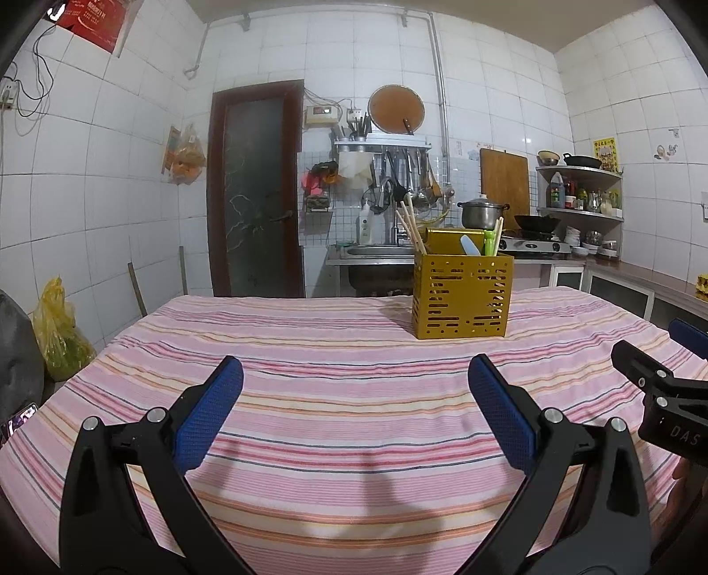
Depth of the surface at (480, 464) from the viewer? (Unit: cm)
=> 16.3
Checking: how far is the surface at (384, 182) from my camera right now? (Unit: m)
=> 1.462
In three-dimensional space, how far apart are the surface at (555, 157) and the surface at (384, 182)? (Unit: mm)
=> 1397
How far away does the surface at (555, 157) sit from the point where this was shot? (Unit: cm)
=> 147.8
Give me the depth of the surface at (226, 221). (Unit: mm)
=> 1641
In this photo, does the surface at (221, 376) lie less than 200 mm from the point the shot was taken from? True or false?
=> true
